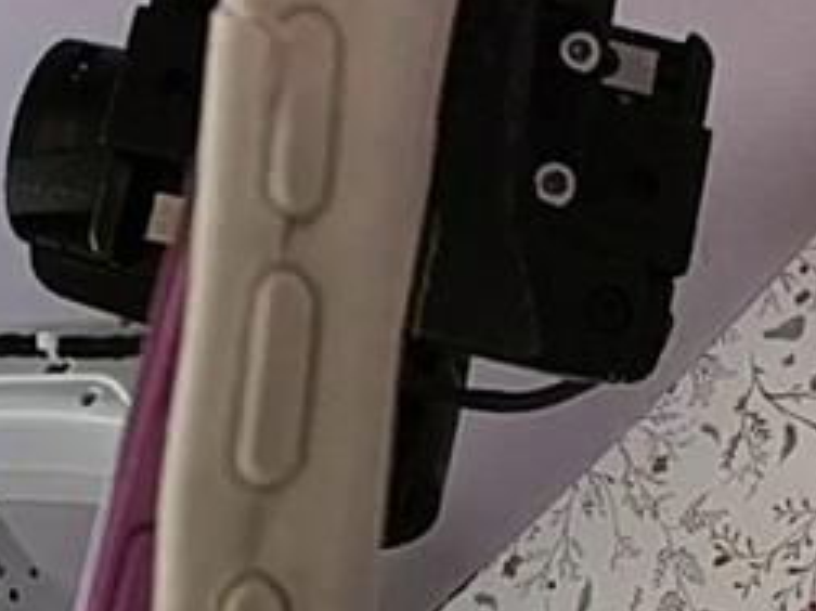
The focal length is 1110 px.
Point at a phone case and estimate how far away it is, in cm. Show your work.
Pixel: (339, 4)
Edge pixels: (187, 322), (396, 352)
Apparent span = sqrt((396 - 187)^2 + (352 - 322)^2) = 211 px
Actual span: about 1.1 cm
Distance = focal length * actual span / apparent span = 1110 * 1.1 / 211 = 5.8 cm
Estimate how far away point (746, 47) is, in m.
0.668
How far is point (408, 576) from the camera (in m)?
0.780
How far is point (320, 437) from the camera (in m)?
0.059
